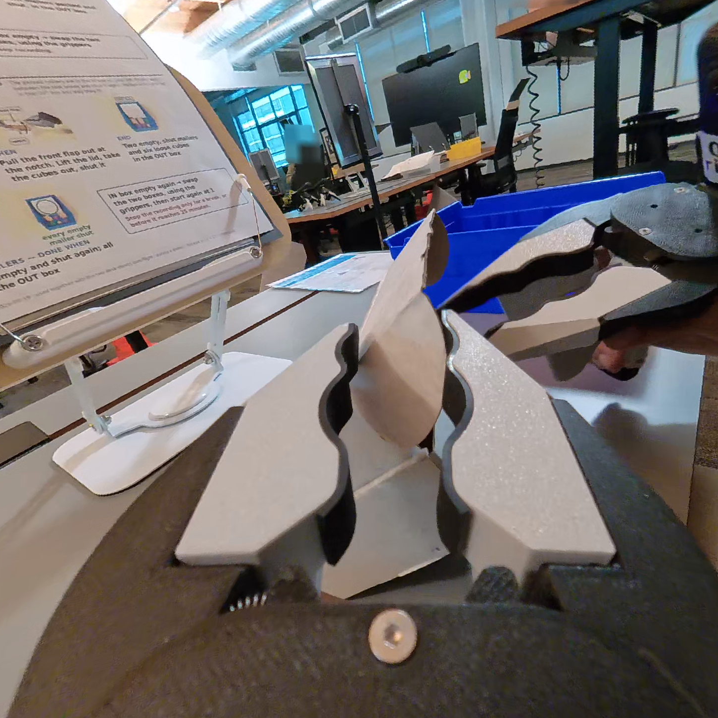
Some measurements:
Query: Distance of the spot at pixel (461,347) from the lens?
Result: 11 cm.
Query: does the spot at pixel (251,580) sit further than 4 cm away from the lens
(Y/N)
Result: Y.
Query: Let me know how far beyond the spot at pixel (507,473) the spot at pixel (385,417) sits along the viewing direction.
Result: 6 cm.
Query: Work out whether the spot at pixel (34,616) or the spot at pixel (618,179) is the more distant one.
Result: The spot at pixel (618,179).
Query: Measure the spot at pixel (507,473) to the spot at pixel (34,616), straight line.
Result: 33 cm.
